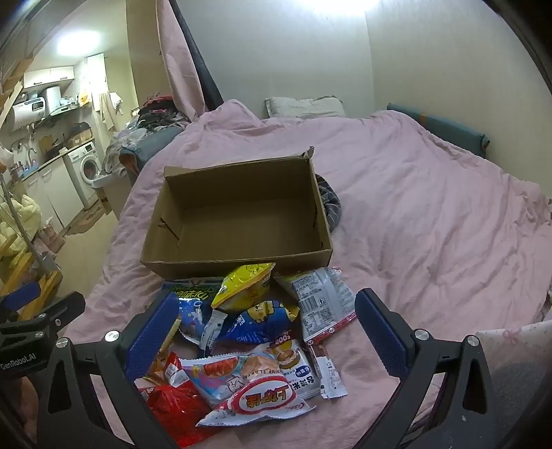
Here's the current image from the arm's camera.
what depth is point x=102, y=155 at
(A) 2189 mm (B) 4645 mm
A
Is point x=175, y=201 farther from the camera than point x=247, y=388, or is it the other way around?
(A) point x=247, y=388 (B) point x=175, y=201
B
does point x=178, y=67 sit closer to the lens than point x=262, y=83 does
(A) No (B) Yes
B
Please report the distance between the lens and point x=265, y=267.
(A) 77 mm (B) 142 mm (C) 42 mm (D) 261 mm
D
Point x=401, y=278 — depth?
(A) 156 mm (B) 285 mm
B
